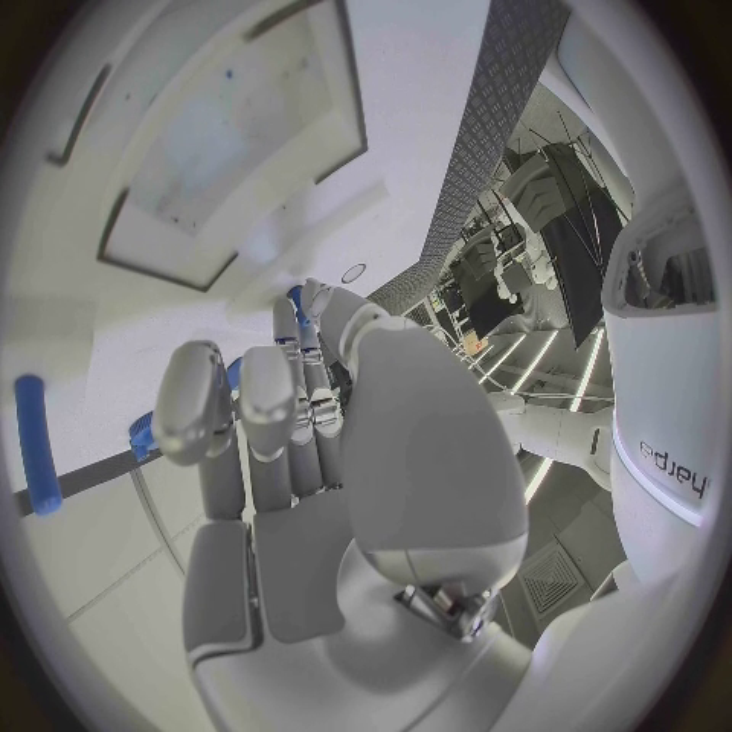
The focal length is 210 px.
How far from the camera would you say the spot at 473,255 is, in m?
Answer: 1.713
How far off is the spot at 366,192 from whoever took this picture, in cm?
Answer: 9.4
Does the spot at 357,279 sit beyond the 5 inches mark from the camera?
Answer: yep
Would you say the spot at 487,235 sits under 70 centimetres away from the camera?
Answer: nope
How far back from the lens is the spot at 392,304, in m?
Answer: 0.416
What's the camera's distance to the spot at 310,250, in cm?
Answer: 10.9
